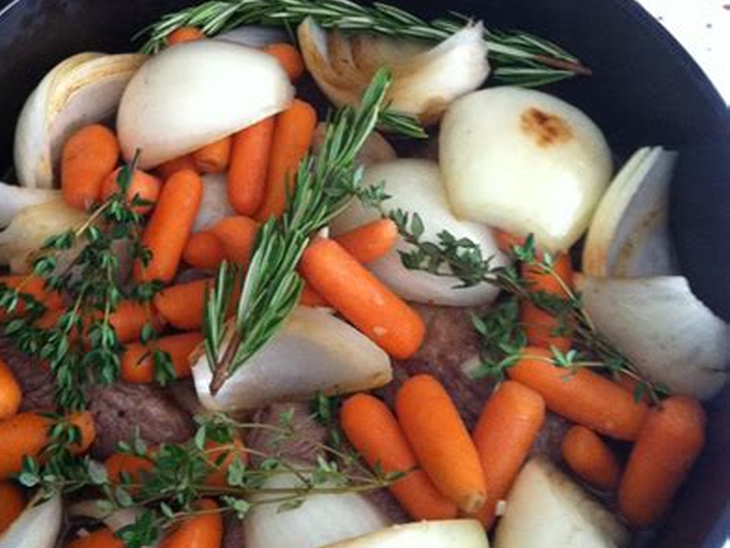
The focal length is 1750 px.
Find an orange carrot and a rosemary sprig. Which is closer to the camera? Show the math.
Orange carrot: at (2, 446), depth ≈ 58.2 cm
Rosemary sprig: at (378, 19), depth ≈ 66.2 cm
Comparison: 58.2 < 66.2
Closer to the camera: orange carrot
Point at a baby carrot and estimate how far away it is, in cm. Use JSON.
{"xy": [505, 440], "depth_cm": 57.1}
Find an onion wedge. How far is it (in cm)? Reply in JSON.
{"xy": [298, 364], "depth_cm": 58.1}
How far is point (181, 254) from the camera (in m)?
0.623
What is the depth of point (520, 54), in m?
0.642
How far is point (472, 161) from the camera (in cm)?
61.1
